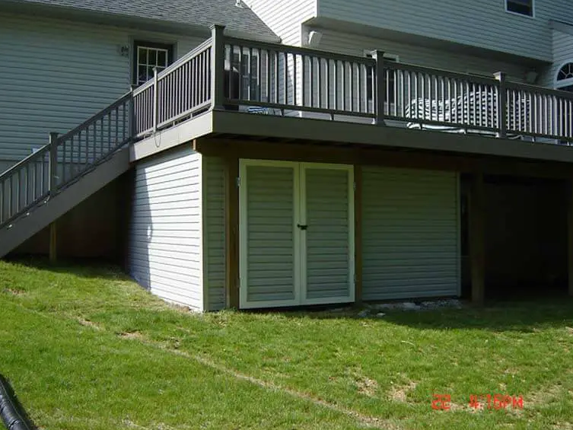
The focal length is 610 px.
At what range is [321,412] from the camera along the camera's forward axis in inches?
187

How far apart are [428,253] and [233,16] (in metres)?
7.23

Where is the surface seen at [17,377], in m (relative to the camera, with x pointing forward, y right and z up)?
(5.06, -2.22, -1.34)

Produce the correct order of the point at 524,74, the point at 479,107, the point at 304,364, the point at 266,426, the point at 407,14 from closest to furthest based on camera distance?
the point at 266,426
the point at 304,364
the point at 479,107
the point at 407,14
the point at 524,74

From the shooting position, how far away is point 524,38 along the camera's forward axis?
15.5 metres

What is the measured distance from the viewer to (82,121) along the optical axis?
1226cm

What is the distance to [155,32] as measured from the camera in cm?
1285

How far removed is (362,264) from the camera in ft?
32.4

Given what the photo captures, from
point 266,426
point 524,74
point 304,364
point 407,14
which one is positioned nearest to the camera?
point 266,426

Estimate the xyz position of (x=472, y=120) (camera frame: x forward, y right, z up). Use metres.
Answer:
(9.75, 2.97, 1.51)

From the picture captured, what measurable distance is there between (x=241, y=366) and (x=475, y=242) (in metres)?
5.95

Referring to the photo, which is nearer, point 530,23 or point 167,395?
point 167,395

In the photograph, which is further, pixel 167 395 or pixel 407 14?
pixel 407 14

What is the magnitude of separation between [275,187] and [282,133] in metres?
1.10

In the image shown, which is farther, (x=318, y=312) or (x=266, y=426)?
(x=318, y=312)

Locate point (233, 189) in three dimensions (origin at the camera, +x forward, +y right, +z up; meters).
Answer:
(8.54, -0.74, 0.35)

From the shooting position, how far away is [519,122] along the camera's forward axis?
33.6 feet

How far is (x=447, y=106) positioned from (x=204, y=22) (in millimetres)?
5818

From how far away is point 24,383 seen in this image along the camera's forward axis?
16.2 feet

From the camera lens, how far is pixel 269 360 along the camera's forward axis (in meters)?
6.17

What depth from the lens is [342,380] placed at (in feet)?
18.5

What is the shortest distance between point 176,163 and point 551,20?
467 inches

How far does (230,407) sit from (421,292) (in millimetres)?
6381
